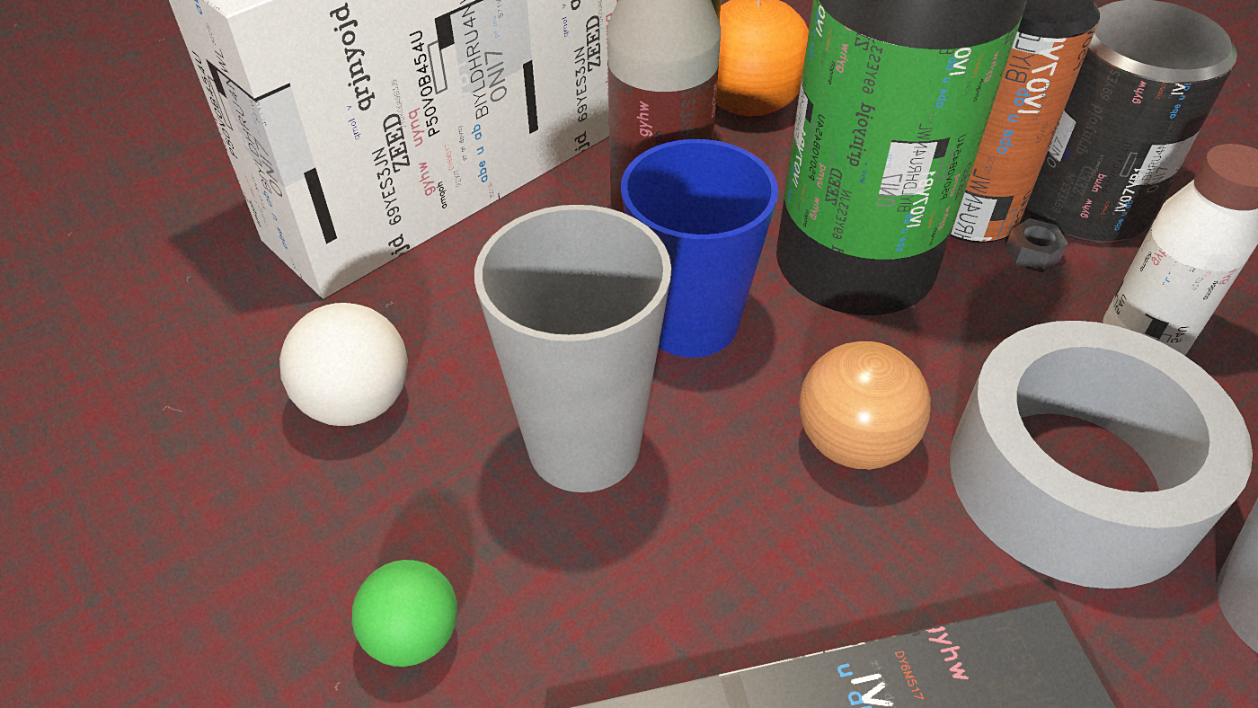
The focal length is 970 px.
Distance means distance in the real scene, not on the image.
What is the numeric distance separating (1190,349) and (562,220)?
33.0 centimetres

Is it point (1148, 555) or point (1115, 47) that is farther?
point (1115, 47)

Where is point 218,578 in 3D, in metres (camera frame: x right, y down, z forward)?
(-0.172, 0.094, 0.406)

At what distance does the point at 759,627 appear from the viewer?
15.37 inches

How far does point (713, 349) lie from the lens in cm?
48.5

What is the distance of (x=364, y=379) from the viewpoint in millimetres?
424

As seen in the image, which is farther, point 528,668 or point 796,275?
point 796,275

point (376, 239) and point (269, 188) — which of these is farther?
point (376, 239)

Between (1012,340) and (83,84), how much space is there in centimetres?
60.7

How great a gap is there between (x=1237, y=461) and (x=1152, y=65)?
19.7 cm

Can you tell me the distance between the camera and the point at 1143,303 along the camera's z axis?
465 mm

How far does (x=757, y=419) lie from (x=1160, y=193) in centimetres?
25.9

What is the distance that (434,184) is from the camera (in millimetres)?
525

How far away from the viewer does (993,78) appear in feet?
1.356

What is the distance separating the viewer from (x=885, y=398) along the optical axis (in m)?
0.402

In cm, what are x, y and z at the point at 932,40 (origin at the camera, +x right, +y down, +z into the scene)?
(12.1, -12.5, 38.6)

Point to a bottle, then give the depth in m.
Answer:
(1192, 252), 0.433 m

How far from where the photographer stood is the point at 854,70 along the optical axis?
0.409m
